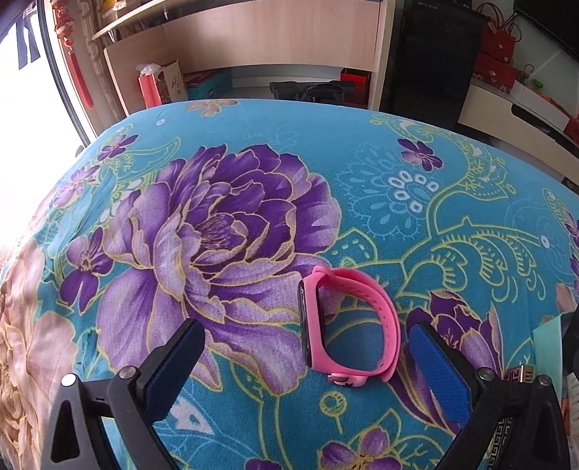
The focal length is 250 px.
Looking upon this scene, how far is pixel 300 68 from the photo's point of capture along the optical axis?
3.974 ft

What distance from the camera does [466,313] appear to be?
0.393 ft

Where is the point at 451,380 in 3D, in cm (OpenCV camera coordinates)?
(5.6, 5.1, 6.0)

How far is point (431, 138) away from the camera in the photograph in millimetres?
212

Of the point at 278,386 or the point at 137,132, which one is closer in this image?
the point at 278,386

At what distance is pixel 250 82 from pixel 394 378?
5.537ft

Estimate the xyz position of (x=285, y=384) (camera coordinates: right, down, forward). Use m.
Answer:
(-0.003, 0.074, 0.107)

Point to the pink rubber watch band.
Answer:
(346, 329)

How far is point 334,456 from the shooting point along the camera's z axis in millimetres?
81

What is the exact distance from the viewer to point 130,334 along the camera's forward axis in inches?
4.80

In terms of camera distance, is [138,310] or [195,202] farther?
[195,202]

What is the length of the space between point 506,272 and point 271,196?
19.1cm

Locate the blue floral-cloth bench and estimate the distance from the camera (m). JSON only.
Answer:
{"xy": [380, 191], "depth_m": 0.175}

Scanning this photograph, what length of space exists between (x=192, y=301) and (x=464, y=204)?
216 mm

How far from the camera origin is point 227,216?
172 mm

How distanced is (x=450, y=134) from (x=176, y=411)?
1.148 feet

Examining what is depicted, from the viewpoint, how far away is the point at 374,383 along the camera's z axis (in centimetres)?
10.3

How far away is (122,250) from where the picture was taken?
15.8 cm

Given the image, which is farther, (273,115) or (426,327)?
(273,115)
